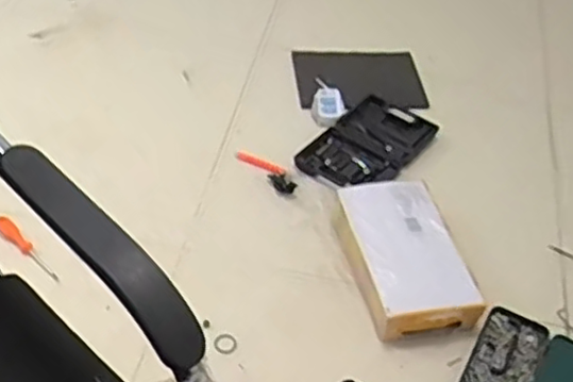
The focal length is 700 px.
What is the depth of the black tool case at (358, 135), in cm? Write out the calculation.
Opposite edges: (295, 164), (438, 127)
Actual size across the view ~ 36.3 cm
Size in pixels = sqrt((438 - 295)**2 + (164 - 127)**2) = 148 px
Distance from the camera = focal length * actual size / size in pixels = 700 * 36.3 / 148 = 171.7 cm
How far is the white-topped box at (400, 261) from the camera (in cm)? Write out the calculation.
Opposite edges: (374, 183), (437, 331)
Actual size across the view ~ 32.8 cm
Size in pixels = sqrt((437 - 374)**2 + (331 - 183)**2) = 161 px
Distance from the camera = focal length * actual size / size in pixels = 700 * 32.8 / 161 = 142.6 cm
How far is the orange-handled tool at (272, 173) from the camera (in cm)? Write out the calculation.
Opposite edges: (240, 150), (293, 194)
Actual size across the view ~ 16.0 cm
Size in pixels = sqrt((293 - 240)**2 + (194 - 150)**2) = 69 px
Distance from the camera = focal length * actual size / size in pixels = 700 * 16.0 / 69 = 162.3 cm
